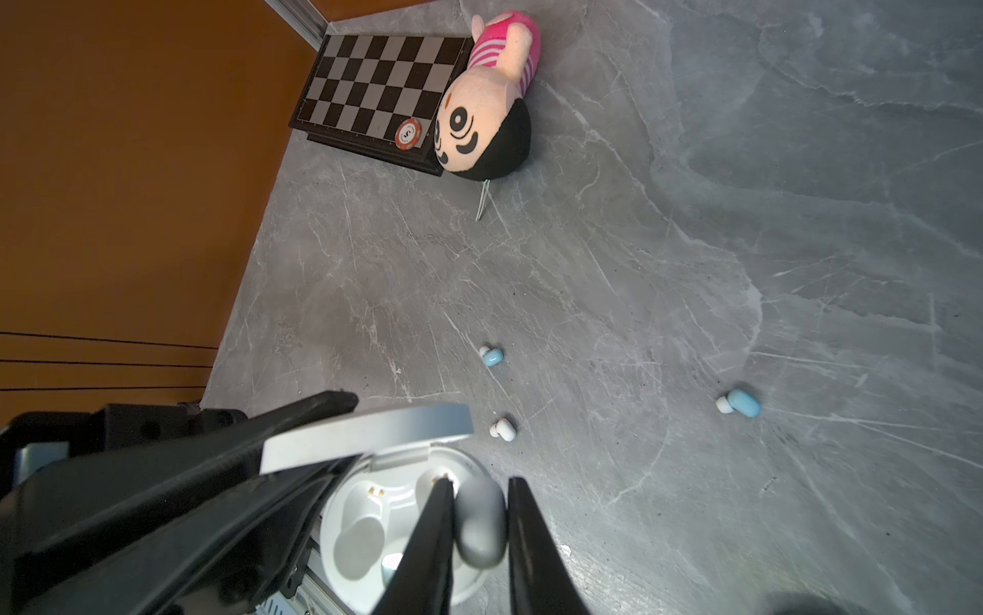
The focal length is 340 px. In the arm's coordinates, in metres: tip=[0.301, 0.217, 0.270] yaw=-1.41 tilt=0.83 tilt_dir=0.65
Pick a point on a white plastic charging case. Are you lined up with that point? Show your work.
White plastic charging case: at (374, 507)
Spot straight below the gripper: (476, 494)
Offset right in the image ~ -0.039 m
Offset up in the image ~ -0.008 m
Image right, in the arm's axes = (cos(yaw), sin(yaw)) = (cos(-1.41), sin(-1.41)) = (0.160, -0.987)
Image up, in the arm's axes = (-sin(yaw), cos(yaw)) = (0.987, 0.160)
Move = offset right * image right + offset up * image up = -0.039 * (0.160, -0.987) + (-0.008) * (0.987, 0.160) = (-0.014, 0.037) m
Target = tip + move = (0.301, 0.217) + (-0.014, 0.037) = (0.287, 0.254) m
Distance to move = sqrt((-0.014)**2 + 0.037**2) = 0.040 m
Lined up (within 0.02 m)? 0.040 >= 0.02, so no
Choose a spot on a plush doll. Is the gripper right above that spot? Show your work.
Plush doll: at (483, 131)
Spot straight below the gripper: (476, 494)
Offset right in the image ~ -0.079 m, ignoring height (the point only appears right of the landing spot because of the viewpoint)
Offset up in the image ~ 0.252 m
Image right, in the arm's axes = (cos(yaw), sin(yaw)) = (cos(-1.41), sin(-1.41)) = (0.160, -0.987)
Image up, in the arm's axes = (-sin(yaw), cos(yaw)) = (0.987, 0.160)
Move = offset right * image right + offset up * image up = -0.079 * (0.160, -0.987) + 0.252 * (0.987, 0.160) = (0.236, 0.118) m
Target = tip + move = (0.301, 0.217) + (0.236, 0.118) = (0.537, 0.335) m
Distance to move = sqrt(0.236**2 + 0.118**2) = 0.264 m
Lined up (within 0.02 m)? 0.264 >= 0.02, so no
